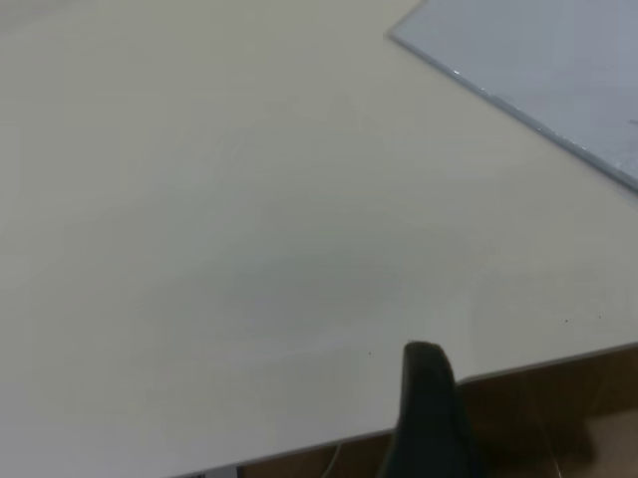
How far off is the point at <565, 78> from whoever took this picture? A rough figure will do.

Around 58cm.

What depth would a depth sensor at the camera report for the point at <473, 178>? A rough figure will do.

Around 54cm.

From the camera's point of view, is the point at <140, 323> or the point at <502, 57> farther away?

The point at <502, 57>.

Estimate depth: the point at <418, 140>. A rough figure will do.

Around 56cm.

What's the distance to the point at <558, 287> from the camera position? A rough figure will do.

Around 49cm.

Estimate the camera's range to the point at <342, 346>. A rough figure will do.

Around 47cm.

